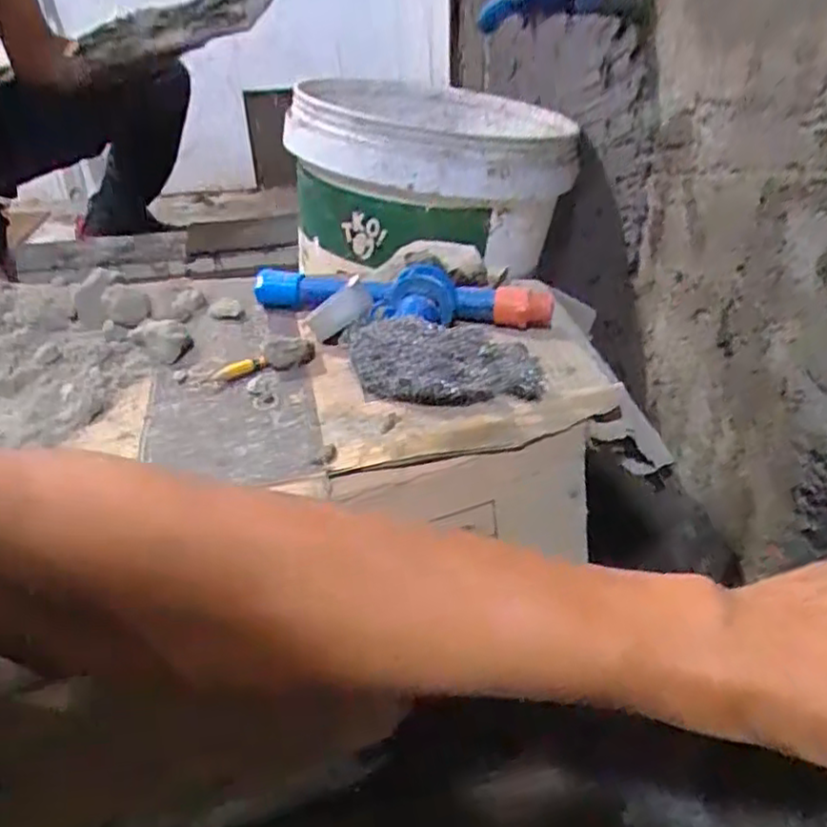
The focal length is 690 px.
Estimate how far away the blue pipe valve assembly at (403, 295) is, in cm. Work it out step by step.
Edges: (256, 277), (553, 305)
True size ≈ 20.0 cm
Apparent size = √((553 − 256)² + (305 − 277)²) = 298 px
Depth = focal length × true size / apparent size = 690 × 20.0 / 298 = 46.3 cm
